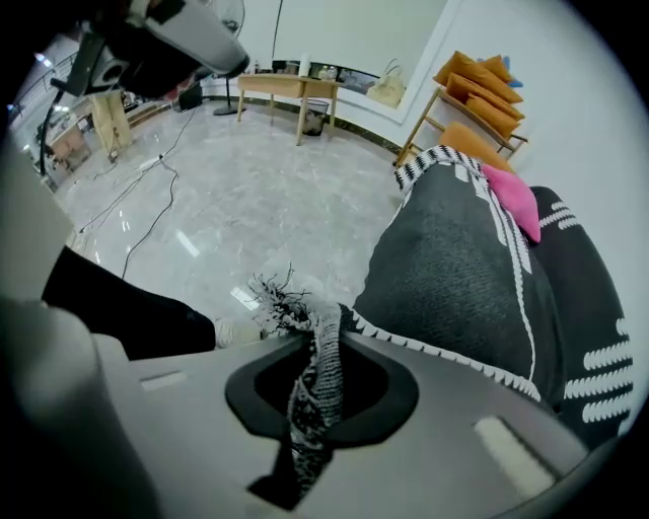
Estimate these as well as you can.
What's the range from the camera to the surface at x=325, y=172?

Close to 82.4cm.

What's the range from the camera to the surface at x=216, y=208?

Close to 55.3cm.

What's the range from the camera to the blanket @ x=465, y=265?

Close to 15.9cm.

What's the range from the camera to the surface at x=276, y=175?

Close to 73.1cm.

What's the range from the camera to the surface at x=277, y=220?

Close to 58.8cm.

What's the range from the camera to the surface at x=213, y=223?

Close to 51.6cm.

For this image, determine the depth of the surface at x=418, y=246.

It's roughly 22.4cm from the lens.

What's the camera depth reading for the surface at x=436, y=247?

19.6cm, roughly.

